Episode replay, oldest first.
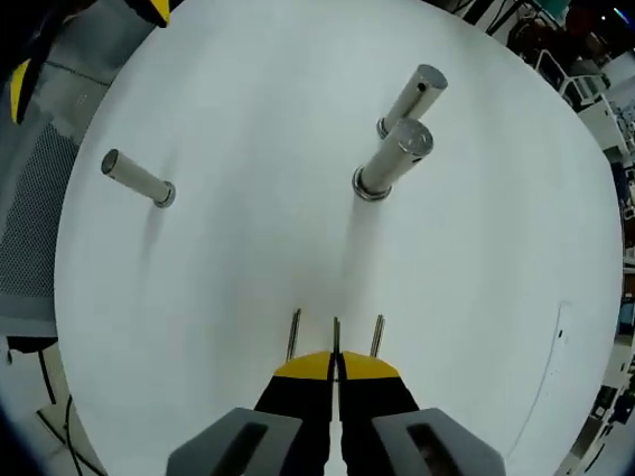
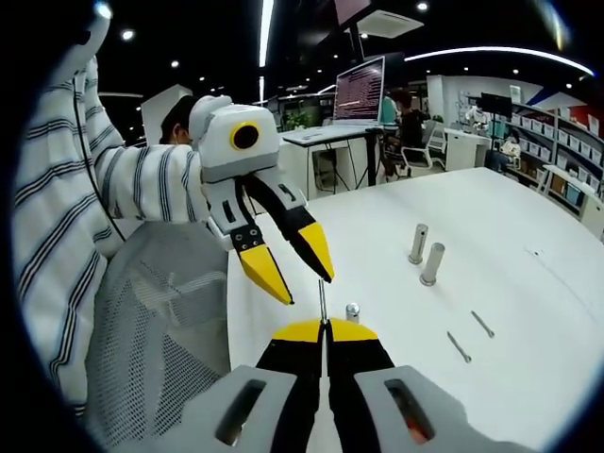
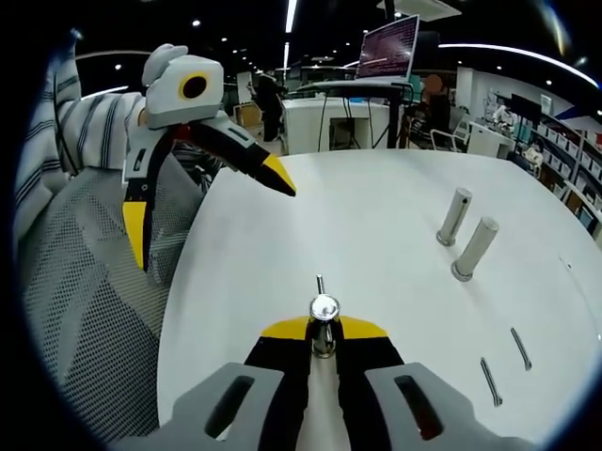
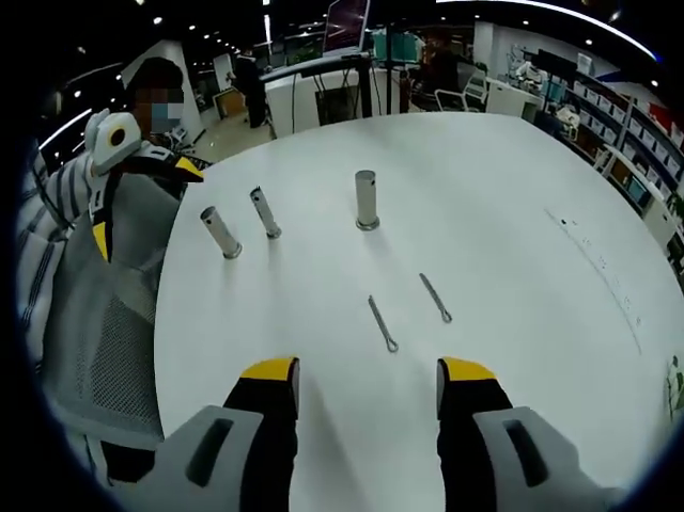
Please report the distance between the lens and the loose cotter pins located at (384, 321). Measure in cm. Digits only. 18.2
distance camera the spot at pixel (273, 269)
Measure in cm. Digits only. 22.3
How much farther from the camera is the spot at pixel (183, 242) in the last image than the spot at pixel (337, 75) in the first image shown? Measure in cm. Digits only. 10.1
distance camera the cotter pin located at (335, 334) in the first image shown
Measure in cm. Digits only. 13.8
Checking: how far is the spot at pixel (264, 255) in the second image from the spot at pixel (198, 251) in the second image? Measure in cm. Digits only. 27.7
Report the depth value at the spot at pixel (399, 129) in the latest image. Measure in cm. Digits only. 43.5
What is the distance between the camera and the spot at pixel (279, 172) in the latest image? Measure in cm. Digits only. 34.7
